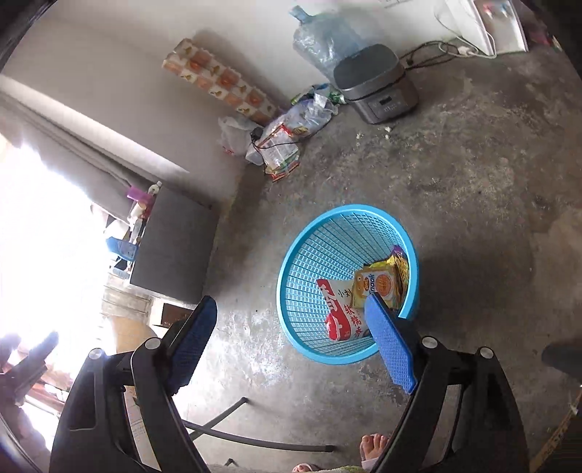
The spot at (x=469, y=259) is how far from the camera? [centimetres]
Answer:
34.5 centimetres
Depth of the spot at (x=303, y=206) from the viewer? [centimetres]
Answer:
77.8 centimetres
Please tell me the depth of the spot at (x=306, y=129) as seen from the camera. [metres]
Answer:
0.905 metres
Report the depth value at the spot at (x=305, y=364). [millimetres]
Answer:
534 millimetres
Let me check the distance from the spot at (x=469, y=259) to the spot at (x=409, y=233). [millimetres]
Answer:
161 millimetres
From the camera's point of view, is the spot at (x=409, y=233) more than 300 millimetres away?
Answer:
Yes
